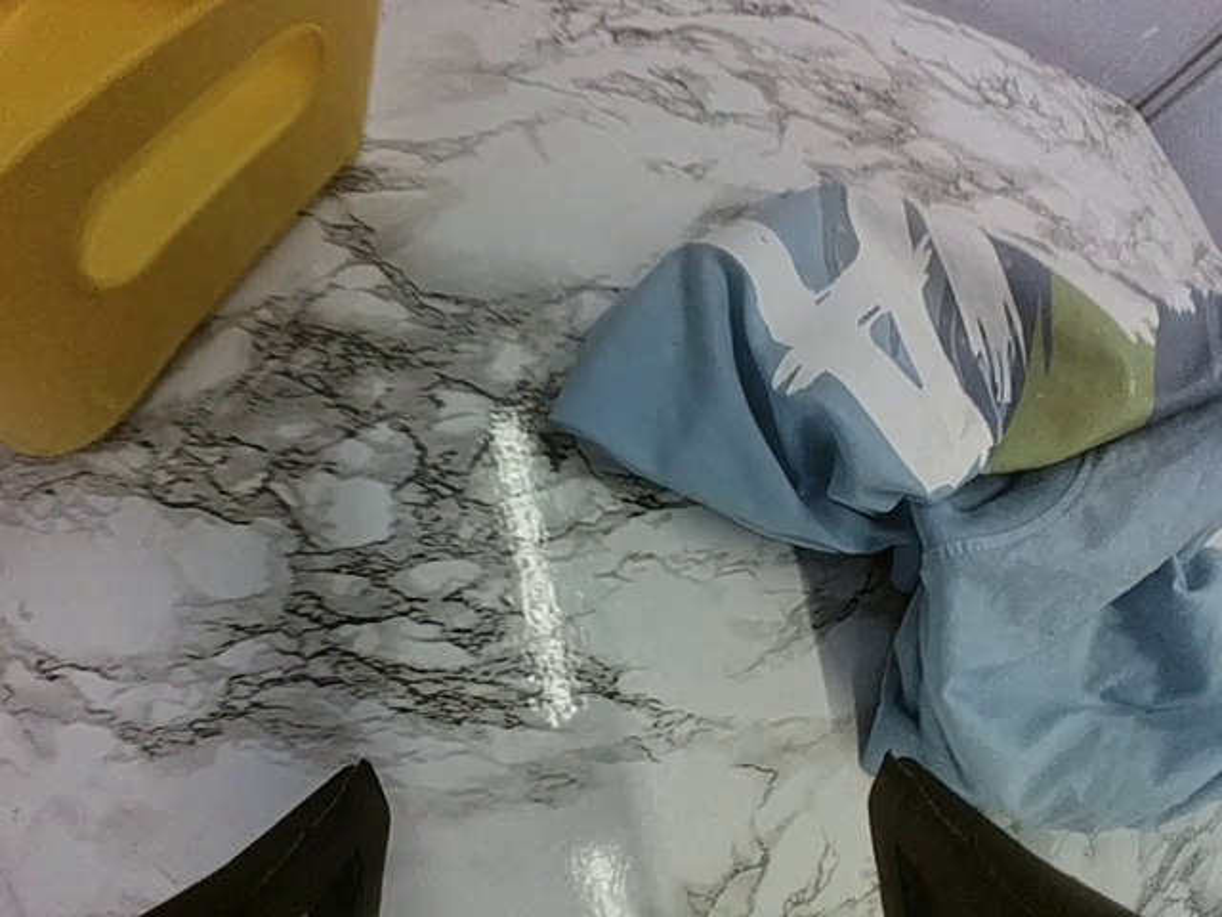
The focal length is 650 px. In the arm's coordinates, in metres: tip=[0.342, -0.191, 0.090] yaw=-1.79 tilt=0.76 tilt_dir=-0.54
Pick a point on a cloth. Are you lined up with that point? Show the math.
Cloth: pixel (799, 373)
Spot straight below the gripper: (544, 739)
Offset right in the image ≈ 0.059 m
Offset up in the image ≈ 0.096 m
Image right, in the arm's axes = (cos(yaw), sin(yaw)) = (cos(-1.79), sin(-1.79)) = (-0.217, -0.976)
Image up, in the arm's axes = (-sin(yaw), cos(yaw)) = (0.976, -0.217)
Move = offset right · image right + offset up · image up = 0.059 · (-0.217, -0.976) + 0.096 · (0.976, -0.217) = (0.081, -0.078) m
Target = tip + move = (0.342, -0.191) + (0.081, -0.078) = (0.423, -0.269) m
Distance to move = √(0.081² + (-0.078)²) = 0.112 m
Lined up (within 0.02 m)? 0.112 ≥ 0.02, so no
